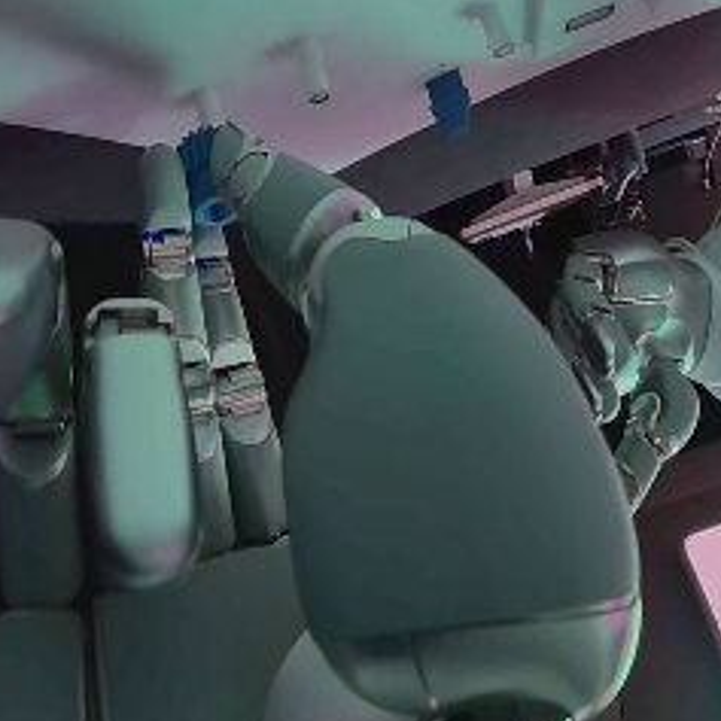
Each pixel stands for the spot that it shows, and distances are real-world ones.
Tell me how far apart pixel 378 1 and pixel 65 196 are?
17.3 cm

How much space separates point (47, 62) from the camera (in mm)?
80

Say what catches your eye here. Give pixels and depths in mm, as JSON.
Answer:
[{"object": "white peg", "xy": [317, 59], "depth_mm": 127}]

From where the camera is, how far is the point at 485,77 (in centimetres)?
20.6

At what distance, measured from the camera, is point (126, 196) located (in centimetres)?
20.1

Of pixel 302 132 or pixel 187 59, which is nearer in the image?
pixel 187 59

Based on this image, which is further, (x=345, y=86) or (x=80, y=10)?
(x=345, y=86)

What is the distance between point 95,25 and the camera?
0.258ft

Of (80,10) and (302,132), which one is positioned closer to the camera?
(80,10)

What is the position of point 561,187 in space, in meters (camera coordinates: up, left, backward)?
(0.496, -0.764, -1.391)

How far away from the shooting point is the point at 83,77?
0.309 feet

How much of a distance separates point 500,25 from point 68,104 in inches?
6.40

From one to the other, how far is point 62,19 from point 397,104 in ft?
0.575

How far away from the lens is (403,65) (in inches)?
6.62

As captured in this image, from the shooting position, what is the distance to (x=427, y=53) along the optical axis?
0.164m

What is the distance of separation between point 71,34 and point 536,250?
2459 mm

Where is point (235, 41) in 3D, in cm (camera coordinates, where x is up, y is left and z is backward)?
(8.4, 3.9, -11.3)

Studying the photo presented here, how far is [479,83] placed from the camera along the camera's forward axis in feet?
0.696
